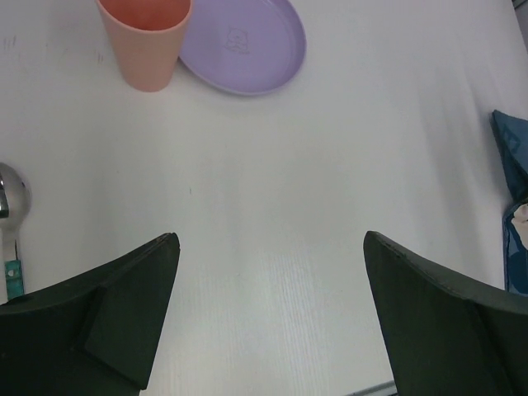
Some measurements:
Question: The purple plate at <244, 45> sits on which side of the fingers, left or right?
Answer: left

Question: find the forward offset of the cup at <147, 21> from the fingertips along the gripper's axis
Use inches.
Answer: 12.3

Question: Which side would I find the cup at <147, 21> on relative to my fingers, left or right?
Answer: left

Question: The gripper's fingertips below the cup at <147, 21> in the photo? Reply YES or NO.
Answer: YES

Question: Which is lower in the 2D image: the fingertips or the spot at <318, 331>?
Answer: the spot at <318, 331>

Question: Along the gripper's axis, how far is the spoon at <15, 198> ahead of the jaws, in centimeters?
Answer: 12.5

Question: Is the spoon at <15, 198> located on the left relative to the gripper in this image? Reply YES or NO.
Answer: YES

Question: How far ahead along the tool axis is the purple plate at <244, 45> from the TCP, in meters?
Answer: 0.384

